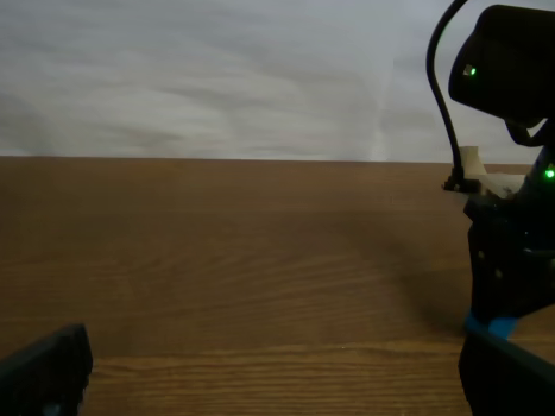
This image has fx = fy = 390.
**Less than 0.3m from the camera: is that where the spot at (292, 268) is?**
no

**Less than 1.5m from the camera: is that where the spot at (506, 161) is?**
yes

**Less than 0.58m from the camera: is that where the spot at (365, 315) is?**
yes

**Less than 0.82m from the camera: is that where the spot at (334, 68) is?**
yes

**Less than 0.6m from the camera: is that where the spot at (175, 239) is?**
yes

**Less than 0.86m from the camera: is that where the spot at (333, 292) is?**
yes

